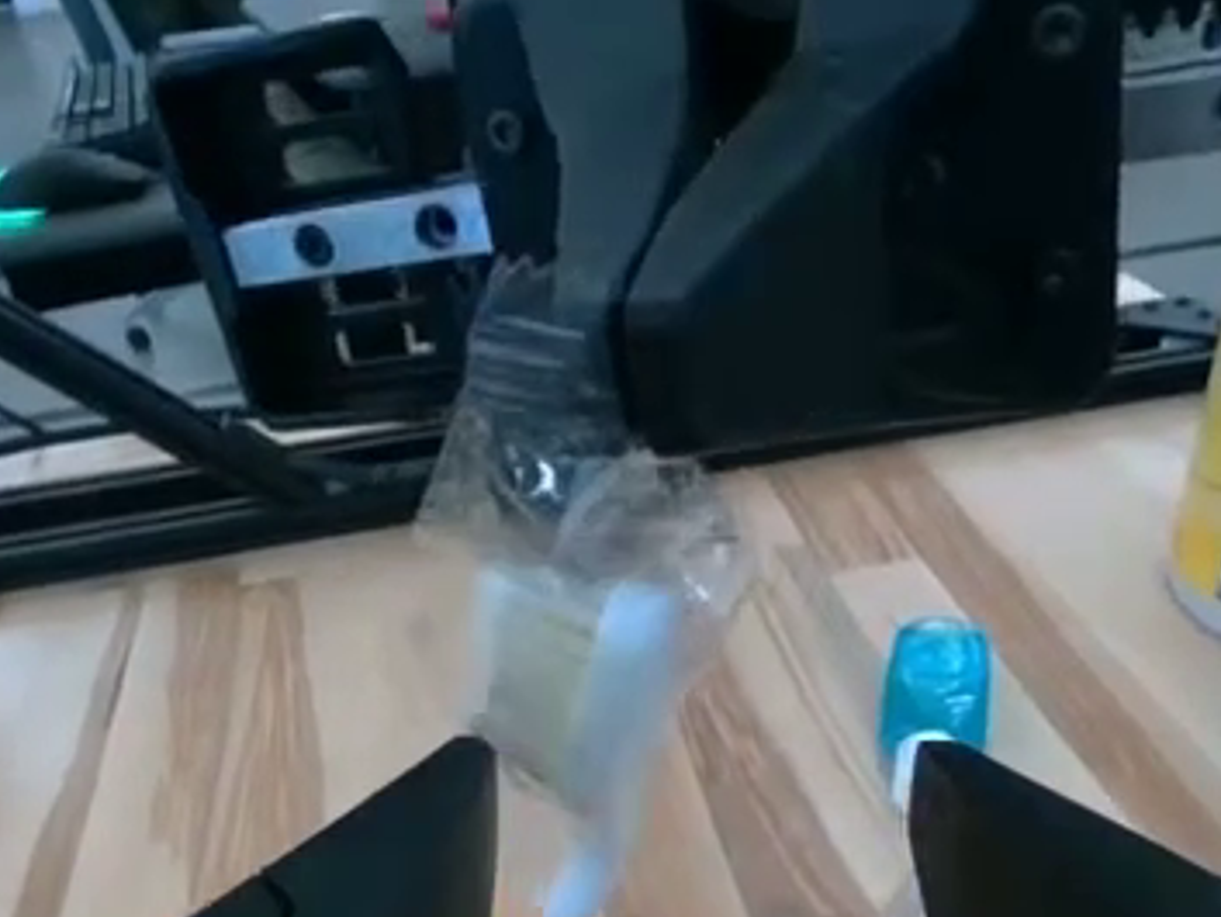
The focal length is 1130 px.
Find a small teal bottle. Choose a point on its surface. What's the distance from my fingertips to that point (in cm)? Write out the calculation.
Where the fingertips would meet: pixel (709, 783), depth ≈ 10.9 cm
Small teal bottle: pixel (939, 652), depth ≈ 41.5 cm
Ahead = object depth - fingertip depth = 41.5 - 10.9 = 30.6 cm
Right of the fingertips ≈ 11.5 cm
Down from the fingertips ≈ 0.4 cm
Distance = √(ahead² + right² + down²) = √(30.6² + 11.5² + 0.4²) = 32.7 cm
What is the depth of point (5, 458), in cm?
65.6
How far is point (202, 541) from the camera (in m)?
0.56
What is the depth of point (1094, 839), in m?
0.08
